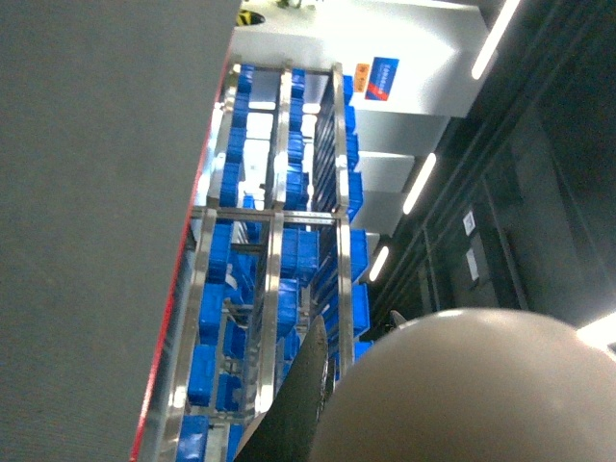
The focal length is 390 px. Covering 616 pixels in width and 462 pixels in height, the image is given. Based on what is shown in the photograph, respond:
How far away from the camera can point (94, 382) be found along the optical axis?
343mm

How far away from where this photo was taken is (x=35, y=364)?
26.4cm

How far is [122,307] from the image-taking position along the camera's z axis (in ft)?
1.300

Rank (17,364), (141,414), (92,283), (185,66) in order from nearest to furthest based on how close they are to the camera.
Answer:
1. (17,364)
2. (92,283)
3. (141,414)
4. (185,66)

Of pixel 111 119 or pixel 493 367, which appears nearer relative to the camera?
pixel 493 367

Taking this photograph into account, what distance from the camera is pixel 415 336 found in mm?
80

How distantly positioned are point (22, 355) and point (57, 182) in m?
0.125

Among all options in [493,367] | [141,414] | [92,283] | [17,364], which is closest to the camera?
[493,367]

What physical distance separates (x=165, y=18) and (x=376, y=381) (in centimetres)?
57.7

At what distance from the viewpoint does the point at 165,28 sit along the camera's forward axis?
506mm

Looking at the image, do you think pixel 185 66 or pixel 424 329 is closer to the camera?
pixel 424 329

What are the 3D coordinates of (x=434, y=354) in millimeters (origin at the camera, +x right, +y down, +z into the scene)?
(23, 23, 74)

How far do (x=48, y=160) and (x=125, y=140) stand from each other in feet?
0.436

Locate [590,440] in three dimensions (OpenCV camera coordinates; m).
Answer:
(0.042, 0.031, 0.059)

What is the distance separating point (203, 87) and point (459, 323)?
2.427ft

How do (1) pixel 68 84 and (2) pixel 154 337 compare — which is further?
(2) pixel 154 337

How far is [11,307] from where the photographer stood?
9.53 inches

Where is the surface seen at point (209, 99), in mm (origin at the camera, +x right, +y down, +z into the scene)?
(-214, -275, 756)

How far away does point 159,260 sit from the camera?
1.661 feet

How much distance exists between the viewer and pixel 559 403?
0.063 m

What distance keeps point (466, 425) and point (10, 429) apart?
0.983ft

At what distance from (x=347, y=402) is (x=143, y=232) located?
1.421 ft

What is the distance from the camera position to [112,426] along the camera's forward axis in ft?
1.237
